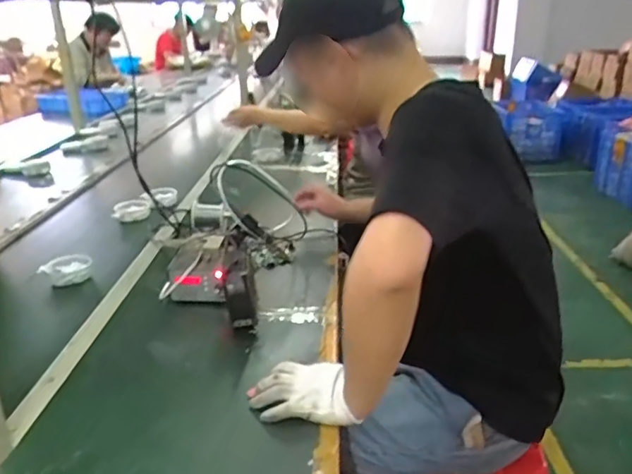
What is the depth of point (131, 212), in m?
1.398
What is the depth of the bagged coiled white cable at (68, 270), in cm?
108.5
